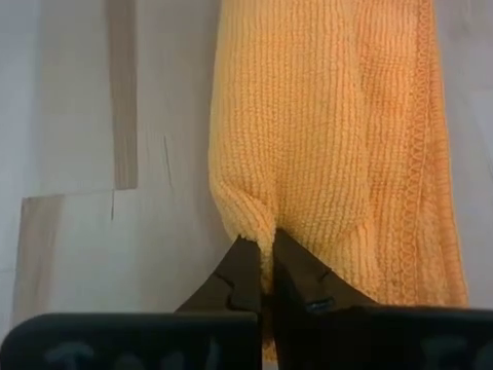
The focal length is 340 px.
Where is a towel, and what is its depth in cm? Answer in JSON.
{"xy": [329, 145], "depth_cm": 10.0}
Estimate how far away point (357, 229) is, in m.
0.10
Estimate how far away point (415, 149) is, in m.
0.11
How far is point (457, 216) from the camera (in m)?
0.11
